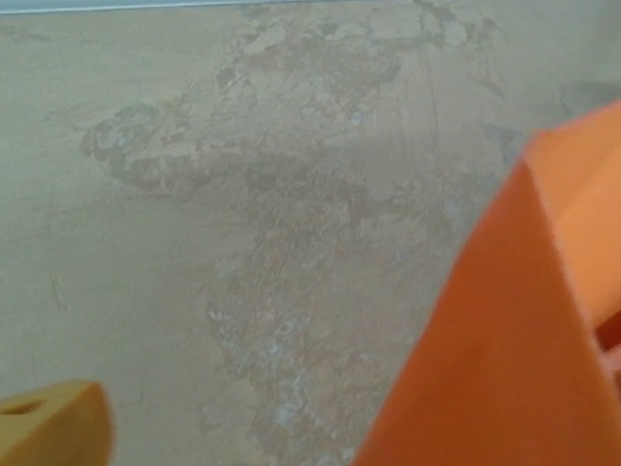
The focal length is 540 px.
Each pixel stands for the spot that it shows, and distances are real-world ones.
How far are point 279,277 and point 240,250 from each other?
0.026m

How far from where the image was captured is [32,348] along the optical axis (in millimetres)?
245

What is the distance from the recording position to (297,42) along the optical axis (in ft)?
1.394

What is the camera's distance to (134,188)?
0.309 metres

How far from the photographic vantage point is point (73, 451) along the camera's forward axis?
0.090 metres

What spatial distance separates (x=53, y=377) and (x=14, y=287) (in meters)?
0.051

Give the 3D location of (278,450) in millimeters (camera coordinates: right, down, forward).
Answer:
(-13, 92, 234)

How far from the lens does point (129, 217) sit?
11.65 inches

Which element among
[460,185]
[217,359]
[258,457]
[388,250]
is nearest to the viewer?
[258,457]

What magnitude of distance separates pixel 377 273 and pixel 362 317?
0.098ft

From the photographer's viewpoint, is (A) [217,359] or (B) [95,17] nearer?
(A) [217,359]

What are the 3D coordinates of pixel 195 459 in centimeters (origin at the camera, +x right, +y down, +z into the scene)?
(-4.6, 9.2, 22.7)

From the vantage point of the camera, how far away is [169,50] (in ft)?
1.286

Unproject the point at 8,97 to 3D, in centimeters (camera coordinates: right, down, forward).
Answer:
(-18.5, -8.4, 33.8)

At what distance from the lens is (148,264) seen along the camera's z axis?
28.0cm

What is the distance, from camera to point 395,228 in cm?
31.9

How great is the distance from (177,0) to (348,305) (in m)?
0.374

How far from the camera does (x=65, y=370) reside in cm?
24.1

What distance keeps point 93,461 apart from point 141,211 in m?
0.217

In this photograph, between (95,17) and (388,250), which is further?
(95,17)

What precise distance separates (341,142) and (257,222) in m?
0.091

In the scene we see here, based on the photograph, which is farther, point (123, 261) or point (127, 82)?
point (127, 82)

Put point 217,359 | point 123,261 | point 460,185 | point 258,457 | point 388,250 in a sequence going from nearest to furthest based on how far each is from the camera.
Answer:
point 258,457
point 217,359
point 123,261
point 388,250
point 460,185
